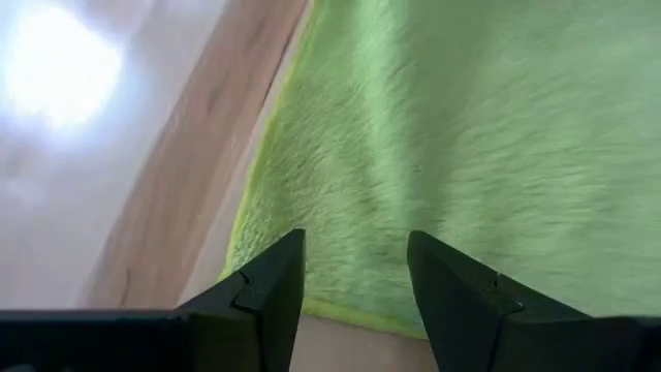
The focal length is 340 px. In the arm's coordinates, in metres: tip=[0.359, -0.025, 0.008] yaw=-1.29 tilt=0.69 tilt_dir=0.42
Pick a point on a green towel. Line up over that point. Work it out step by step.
Green towel: at (465, 128)
Spot straight below the gripper: (364, 251)
Error right in the picture ≈ 0.042 m
Error up in the picture ≈ 0.047 m
Picture right, in the arm's axes = (cos(yaw), sin(yaw)) = (cos(-1.29), sin(-1.29)) = (0.277, -0.961)
Picture up, in the arm's axes = (-sin(yaw), cos(yaw)) = (0.961, 0.277)
Move = error right × picture right + error up × picture up = 0.042 × (0.277, -0.961) + 0.047 × (0.961, 0.277) = (0.057, -0.027) m
Target = tip + move = (0.359, -0.025) + (0.057, -0.027) = (0.416, -0.052) m
Length of the move = √(0.057² + (-0.027)²) = 0.063 m
Lined up already (within 0.02 m)? 0.063 ≥ 0.02, so no
